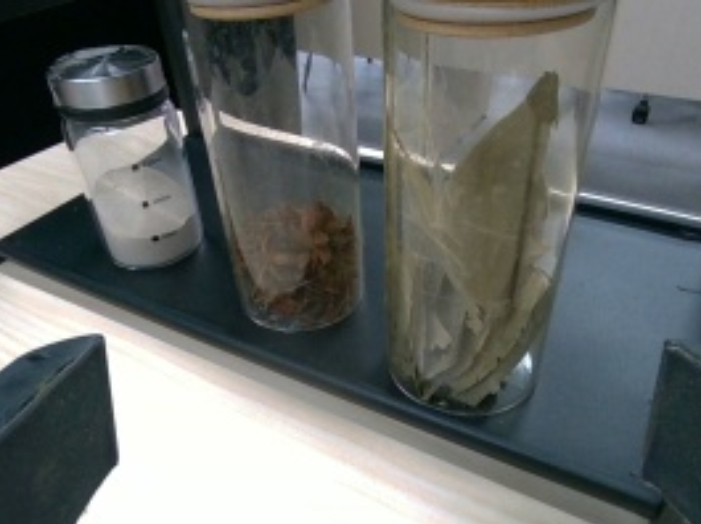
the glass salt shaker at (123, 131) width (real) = 5.3 cm
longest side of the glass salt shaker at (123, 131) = 11.5 cm
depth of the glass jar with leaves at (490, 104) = 15.9 cm
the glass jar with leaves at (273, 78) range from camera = 20.6 cm
